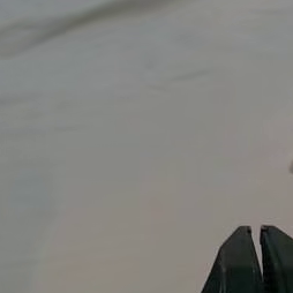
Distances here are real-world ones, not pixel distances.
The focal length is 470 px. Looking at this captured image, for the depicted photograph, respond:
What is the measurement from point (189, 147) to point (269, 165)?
42mm

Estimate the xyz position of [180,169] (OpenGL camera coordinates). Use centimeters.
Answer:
(1.7, -1.1, -22.6)

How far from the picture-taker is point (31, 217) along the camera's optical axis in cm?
22.7

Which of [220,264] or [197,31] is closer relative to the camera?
[220,264]

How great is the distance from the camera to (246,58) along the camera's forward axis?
0.27 meters

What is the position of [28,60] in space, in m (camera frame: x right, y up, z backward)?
(-0.073, 0.054, -0.314)

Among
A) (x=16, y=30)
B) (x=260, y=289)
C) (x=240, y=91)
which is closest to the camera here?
(x=260, y=289)

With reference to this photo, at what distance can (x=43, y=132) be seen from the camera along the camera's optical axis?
0.875 ft

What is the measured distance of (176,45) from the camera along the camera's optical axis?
0.29 meters

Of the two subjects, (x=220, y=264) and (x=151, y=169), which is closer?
(x=220, y=264)

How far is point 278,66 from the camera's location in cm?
25.7

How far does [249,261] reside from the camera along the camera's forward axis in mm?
85

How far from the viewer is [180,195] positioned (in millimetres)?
215

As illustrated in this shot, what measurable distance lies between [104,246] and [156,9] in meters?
0.18

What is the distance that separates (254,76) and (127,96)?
0.07 meters

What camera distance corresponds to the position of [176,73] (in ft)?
0.90

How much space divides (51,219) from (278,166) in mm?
109

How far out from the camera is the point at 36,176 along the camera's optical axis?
244mm

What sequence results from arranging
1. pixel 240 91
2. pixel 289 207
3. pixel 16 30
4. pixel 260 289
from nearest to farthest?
pixel 260 289
pixel 289 207
pixel 240 91
pixel 16 30

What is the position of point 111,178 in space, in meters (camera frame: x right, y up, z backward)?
(-0.016, -0.016, -0.233)

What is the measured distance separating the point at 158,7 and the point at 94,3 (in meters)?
0.05

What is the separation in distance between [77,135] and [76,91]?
0.04 metres

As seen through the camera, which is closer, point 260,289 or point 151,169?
point 260,289
